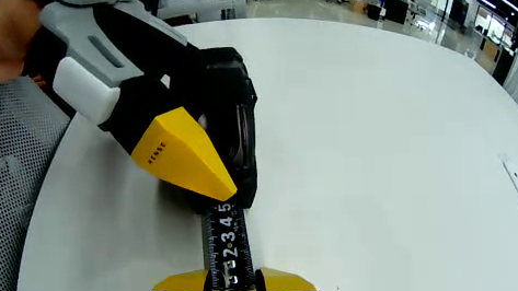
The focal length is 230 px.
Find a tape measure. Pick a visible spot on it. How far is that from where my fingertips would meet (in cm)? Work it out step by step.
Where the fingertips would meet: at (234, 267), depth ~ 12.5 cm
Tape measure: at (225, 234), depth ~ 12.8 cm
Forward = object depth - fingertip depth = 12.8 - 12.5 = 0.3 cm
Right of the fingertips ~ -0.5 cm
Down from the fingertips ~ -2.0 cm
Total distance = sqrt(forward**2 + right**2 + down**2) = sqrt(0.3**2 + (-0.5)**2 + (-2.0)**2) = 2.1 cm
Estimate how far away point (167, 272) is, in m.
0.13
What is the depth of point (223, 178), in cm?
10.6
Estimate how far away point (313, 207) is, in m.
0.15
